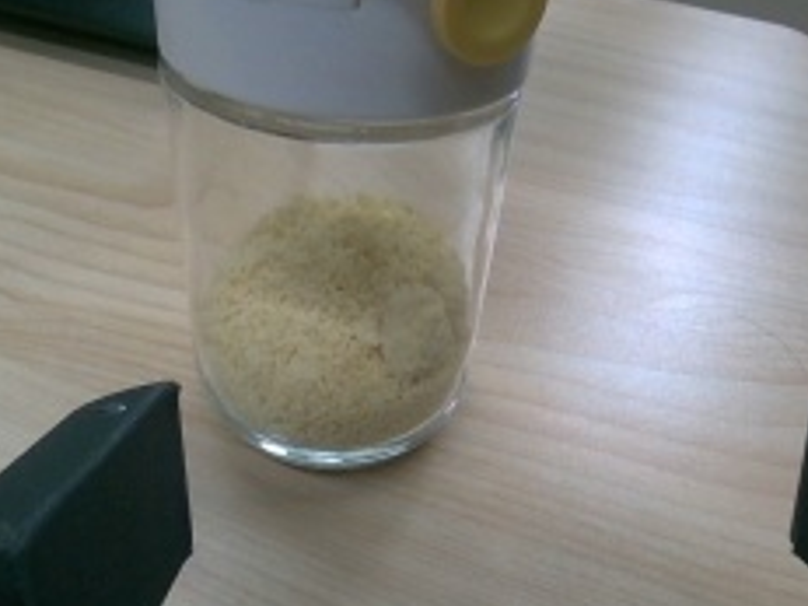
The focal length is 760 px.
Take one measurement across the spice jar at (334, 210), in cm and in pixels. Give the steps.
True span ≈ 5.6 cm
Edges: (180, 210), (498, 210)
Span in pixels = 498 - 180 = 318 px
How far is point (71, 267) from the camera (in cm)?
20.7
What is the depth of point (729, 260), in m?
0.247
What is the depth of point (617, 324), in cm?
21.6
